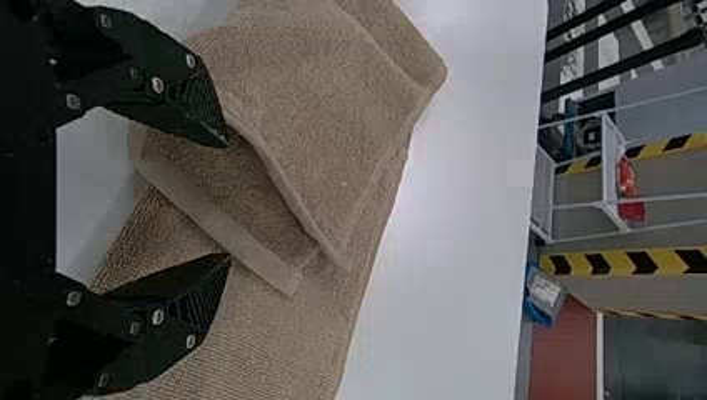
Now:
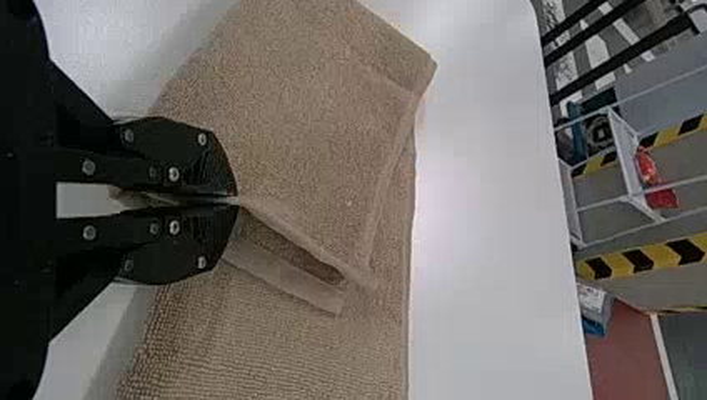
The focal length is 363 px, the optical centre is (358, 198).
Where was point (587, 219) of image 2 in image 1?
[560, 217]
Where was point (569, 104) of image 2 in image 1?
[568, 100]
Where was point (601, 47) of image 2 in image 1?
[613, 47]
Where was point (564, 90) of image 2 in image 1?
[566, 86]
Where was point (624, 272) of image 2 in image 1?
[582, 272]
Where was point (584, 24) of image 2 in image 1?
[602, 19]
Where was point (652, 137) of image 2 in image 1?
[638, 149]
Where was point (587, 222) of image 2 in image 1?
[559, 220]
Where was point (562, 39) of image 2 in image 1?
[577, 31]
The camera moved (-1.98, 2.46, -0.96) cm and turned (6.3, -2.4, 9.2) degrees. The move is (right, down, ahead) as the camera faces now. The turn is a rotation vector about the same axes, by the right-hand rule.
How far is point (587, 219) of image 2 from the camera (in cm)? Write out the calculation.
Match in image 1: (560, 217)
Lens distortion: small
Without the rotation = (560, 217) rotated by (-6.3, 2.4, -9.2) degrees = (586, 223)
Disparity in y = 223 - 219 = 4 px, too small to triangulate
Depth: about 210.8 cm
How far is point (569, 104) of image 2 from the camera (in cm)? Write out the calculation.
Match in image 1: (568, 100)
Lens distortion: small
Without the rotation = (568, 100) rotated by (-6.3, 2.4, -9.2) degrees = (567, 107)
Disparity in y = 107 - 104 = 3 px, too small to triangulate
Depth: about 261.3 cm
